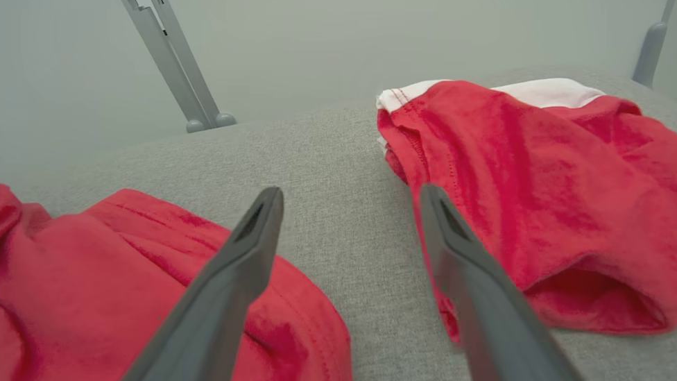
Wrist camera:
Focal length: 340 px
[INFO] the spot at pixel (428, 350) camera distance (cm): 16.6
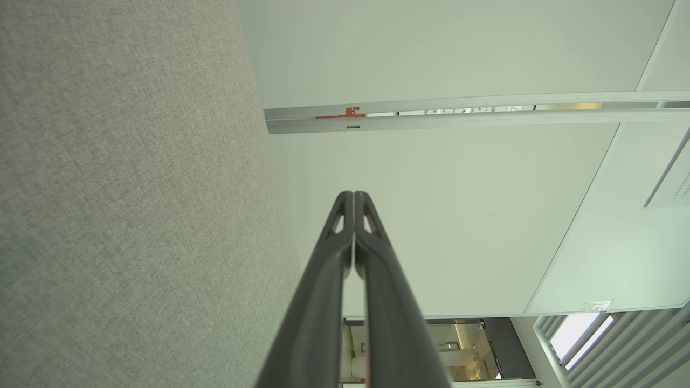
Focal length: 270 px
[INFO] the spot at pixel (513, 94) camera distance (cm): 66.5
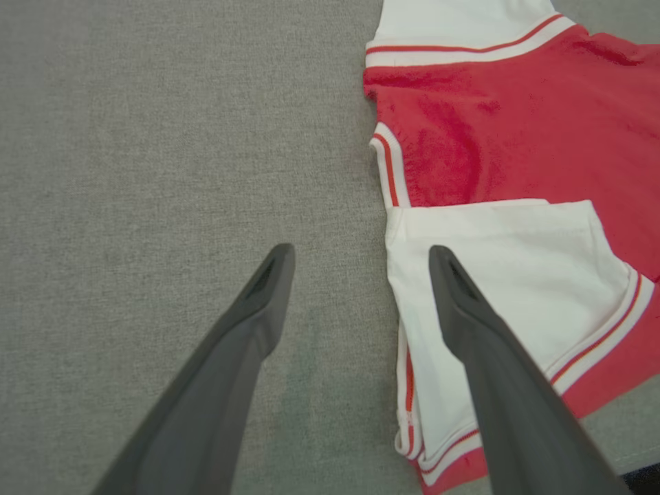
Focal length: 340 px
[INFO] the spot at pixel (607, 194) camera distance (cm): 19.9
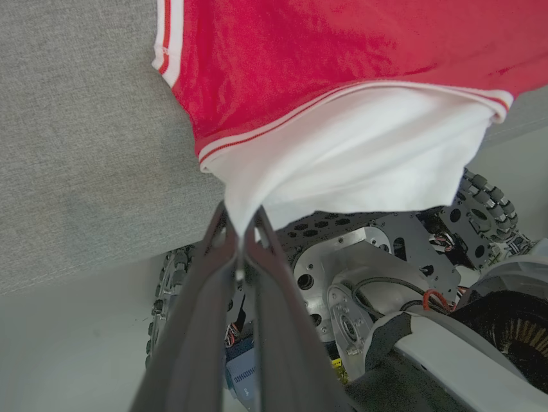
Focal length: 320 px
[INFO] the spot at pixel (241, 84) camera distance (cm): 19.1
